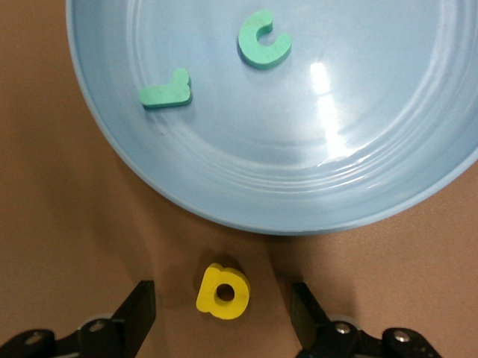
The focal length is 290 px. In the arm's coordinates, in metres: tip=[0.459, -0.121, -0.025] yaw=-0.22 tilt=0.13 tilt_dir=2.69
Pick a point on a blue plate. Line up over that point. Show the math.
Blue plate: pixel (332, 139)
Where the gripper would land: (223, 291)
Gap right in the image ≈ 0.058 m
Gap up in the image ≈ 0.083 m
Image right, in the arm's axes = (cos(yaw), sin(yaw)) = (cos(-0.22), sin(-0.22)) = (0.976, -0.218)
Image up, in the arm's axes = (-sin(yaw), cos(yaw)) = (0.218, 0.976)
Move = gap right × image right + gap up × image up = 0.058 × (0.976, -0.218) + 0.083 × (0.218, 0.976) = (0.075, 0.068) m
New position = tip + move = (0.459, -0.121) + (0.075, 0.068) = (0.534, -0.053) m
Length of the move = √(0.075² + 0.068²) = 0.101 m
Lined up before the move (within 0.02 m)? 0.101 ≥ 0.02, so no
